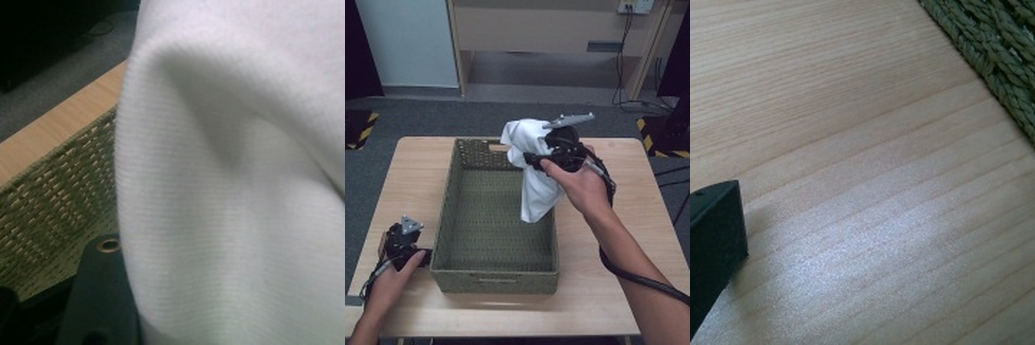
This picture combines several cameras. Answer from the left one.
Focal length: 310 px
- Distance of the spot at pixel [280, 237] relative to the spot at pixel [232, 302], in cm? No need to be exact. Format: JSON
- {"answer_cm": 2}
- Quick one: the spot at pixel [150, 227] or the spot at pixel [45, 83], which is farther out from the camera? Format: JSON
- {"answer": "spot at pixel [45, 83]"}
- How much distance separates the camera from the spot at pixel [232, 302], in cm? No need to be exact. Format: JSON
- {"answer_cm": 7}
